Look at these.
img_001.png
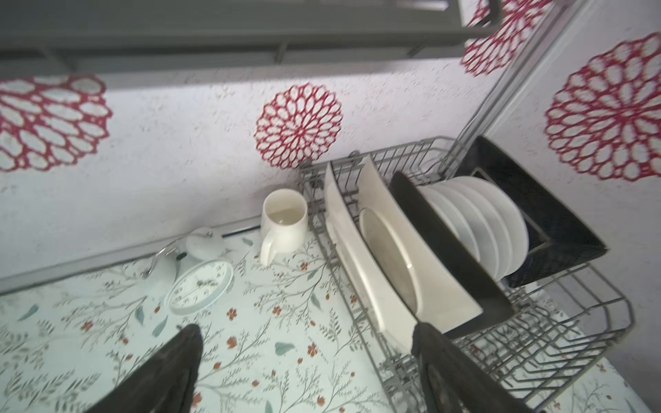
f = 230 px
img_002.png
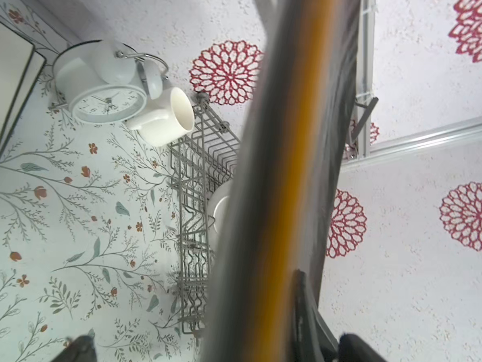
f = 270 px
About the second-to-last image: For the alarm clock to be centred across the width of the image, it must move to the right.
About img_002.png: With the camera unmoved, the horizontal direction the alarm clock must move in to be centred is right.
